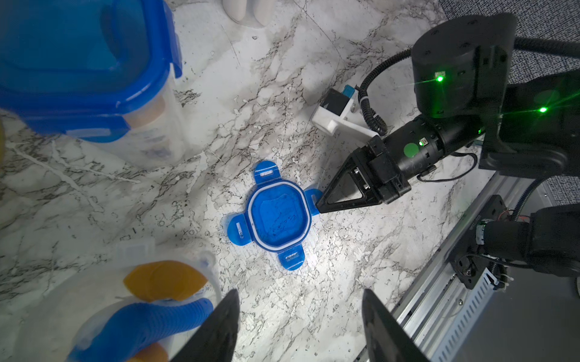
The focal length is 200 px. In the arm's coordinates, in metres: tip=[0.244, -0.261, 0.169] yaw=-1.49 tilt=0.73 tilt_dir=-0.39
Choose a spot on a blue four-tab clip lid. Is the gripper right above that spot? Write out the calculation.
Blue four-tab clip lid: at (275, 223)
Where the gripper would land: (246, 251)
Gap right in the image ~ 0.033 m
Gap up in the image ~ 0.030 m
Image right, in the arm's axes = (cos(yaw), sin(yaw)) = (cos(-1.49), sin(-1.49)) = (0.081, -0.997)
Image up, in the arm's axes = (-sin(yaw), cos(yaw)) = (0.997, 0.081)
Move = gap right * image right + gap up * image up = 0.033 * (0.081, -0.997) + 0.030 * (0.997, 0.081) = (0.033, -0.030) m
Target = tip + move = (0.244, -0.261) + (0.033, -0.030) = (0.277, -0.291) m
Length of the move = sqrt(0.033**2 + (-0.030)**2) = 0.045 m
Lined up (within 0.02 m)? 0.045 >= 0.02, so no
